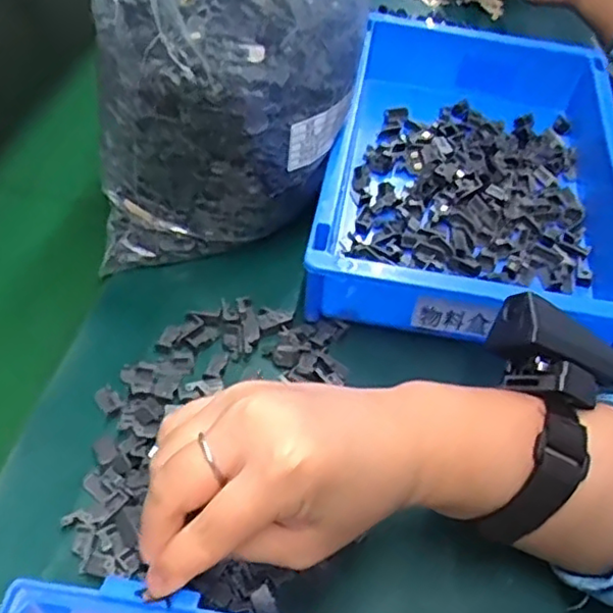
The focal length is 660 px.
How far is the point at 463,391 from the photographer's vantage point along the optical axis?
31.5 cm

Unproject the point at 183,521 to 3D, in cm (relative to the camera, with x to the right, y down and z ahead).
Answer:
(-4.8, 8.3, 25.4)

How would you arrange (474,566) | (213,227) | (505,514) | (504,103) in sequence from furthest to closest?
(504,103)
(213,227)
(474,566)
(505,514)

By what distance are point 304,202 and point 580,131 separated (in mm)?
277

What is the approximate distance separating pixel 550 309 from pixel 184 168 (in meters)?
0.224

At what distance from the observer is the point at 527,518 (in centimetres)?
29.2

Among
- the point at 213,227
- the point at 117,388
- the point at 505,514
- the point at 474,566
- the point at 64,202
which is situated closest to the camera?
the point at 505,514

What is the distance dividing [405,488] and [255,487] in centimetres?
7.0

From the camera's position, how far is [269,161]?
0.407 meters

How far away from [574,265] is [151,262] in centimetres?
29.6

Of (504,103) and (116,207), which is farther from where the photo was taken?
(504,103)

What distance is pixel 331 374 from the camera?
41.1 cm

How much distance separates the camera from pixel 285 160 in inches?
16.14

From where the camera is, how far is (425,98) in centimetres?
60.0

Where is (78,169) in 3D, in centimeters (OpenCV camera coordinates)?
(-17.0, -10.1, 51.1)

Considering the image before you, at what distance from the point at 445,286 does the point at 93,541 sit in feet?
0.758

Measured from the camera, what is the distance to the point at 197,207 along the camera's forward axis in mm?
428

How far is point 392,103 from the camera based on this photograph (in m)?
0.595

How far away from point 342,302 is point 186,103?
14.6 centimetres

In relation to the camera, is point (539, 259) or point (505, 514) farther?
point (539, 259)

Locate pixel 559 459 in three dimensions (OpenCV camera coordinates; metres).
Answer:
(0.115, 0.069, 0.293)

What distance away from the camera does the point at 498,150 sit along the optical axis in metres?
0.539

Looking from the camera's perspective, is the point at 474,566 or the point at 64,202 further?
the point at 64,202
